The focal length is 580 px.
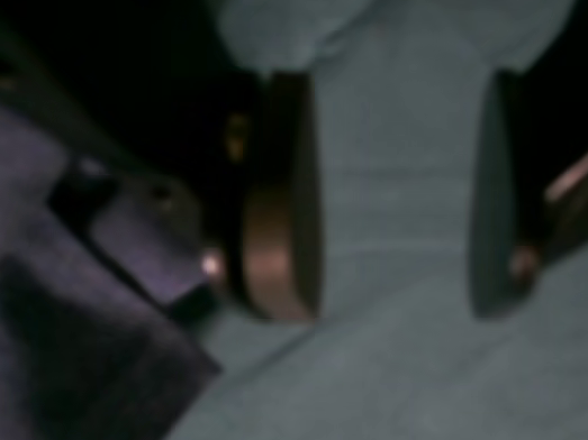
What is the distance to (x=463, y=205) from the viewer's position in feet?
0.60

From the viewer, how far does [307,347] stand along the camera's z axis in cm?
19.3

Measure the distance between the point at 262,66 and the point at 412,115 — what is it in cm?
5.0

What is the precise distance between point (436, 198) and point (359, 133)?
3.4cm

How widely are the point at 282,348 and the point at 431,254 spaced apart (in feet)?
0.19

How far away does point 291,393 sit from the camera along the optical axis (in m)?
0.20

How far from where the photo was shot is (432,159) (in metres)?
0.18

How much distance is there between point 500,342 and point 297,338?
0.07 meters

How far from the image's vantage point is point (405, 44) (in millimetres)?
181

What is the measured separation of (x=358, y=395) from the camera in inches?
7.58

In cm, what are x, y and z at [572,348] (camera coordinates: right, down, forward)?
(9.1, 4.3, 18.1)

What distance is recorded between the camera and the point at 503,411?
0.19 meters

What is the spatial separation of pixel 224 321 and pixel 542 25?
0.465 ft

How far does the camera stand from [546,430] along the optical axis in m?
0.18

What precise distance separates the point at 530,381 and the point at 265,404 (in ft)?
0.29

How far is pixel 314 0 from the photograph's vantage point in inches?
7.24

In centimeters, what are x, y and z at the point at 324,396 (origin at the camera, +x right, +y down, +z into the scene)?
(0.9, 6.0, 19.4)

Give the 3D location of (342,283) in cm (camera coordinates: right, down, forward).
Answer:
(1.5, 2.2, 19.0)
